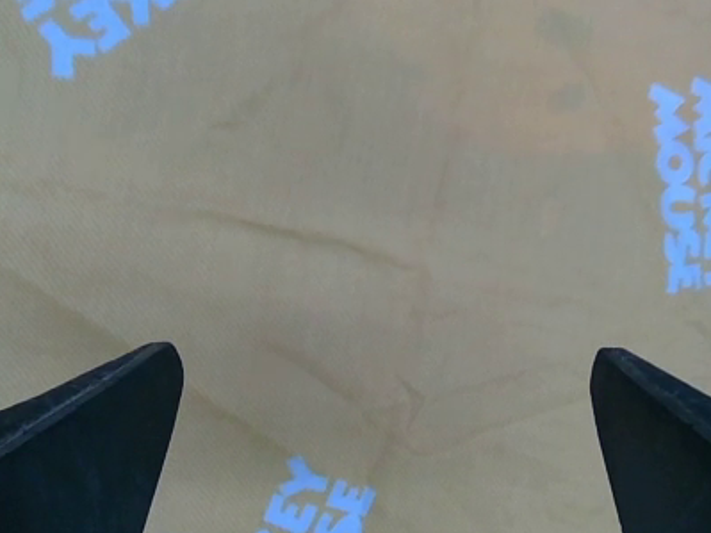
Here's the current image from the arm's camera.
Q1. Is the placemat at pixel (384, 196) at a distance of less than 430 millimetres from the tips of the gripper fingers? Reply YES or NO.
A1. YES.

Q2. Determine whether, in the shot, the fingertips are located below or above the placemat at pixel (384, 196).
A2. Below.

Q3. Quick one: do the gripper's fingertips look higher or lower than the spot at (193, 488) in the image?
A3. Higher.

